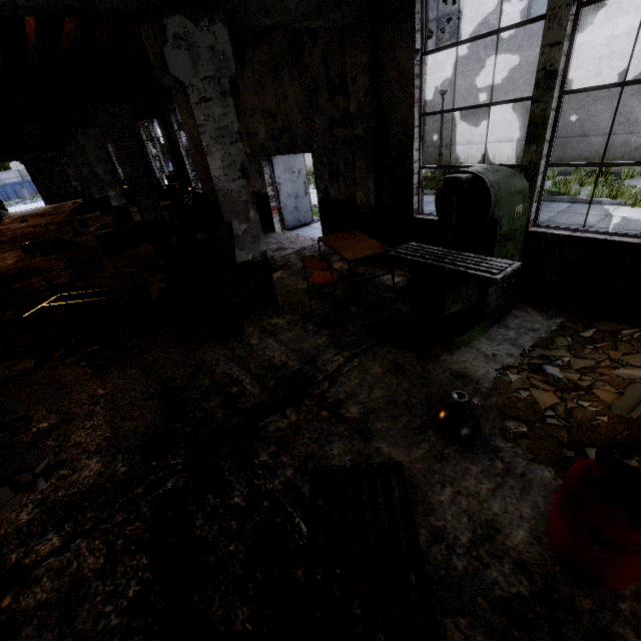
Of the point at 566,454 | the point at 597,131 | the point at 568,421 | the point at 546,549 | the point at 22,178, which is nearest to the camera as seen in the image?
the point at 546,549

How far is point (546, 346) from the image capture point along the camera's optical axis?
389cm

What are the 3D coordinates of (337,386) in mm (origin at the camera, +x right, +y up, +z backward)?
(196, -779, -3805)

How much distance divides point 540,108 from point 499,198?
58.9 inches

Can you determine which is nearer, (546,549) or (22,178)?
(546,549)

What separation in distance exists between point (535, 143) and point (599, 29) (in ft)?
34.6

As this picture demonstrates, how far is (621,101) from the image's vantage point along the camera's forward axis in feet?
33.1

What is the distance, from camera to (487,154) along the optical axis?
13.7 metres

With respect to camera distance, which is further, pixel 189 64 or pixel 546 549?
pixel 189 64

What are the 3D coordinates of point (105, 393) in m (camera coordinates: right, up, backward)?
(-2.88, -0.97, -4.30)

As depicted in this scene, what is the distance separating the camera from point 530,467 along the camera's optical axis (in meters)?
2.66

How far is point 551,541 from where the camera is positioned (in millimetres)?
2094

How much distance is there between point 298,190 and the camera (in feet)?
33.3

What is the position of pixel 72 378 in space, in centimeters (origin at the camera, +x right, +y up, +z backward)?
(-364, -85, -471)

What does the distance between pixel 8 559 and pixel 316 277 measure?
4.46 meters

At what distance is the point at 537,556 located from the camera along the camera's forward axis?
7.01 ft

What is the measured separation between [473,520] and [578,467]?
0.86m

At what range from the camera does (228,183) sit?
4.42m

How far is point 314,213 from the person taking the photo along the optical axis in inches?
466

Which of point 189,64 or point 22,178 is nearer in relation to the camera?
point 189,64

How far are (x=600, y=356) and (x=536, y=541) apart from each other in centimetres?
238

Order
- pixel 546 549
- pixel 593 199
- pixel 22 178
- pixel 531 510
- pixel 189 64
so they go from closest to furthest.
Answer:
pixel 546 549, pixel 531 510, pixel 189 64, pixel 593 199, pixel 22 178

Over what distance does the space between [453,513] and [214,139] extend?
4.79 m
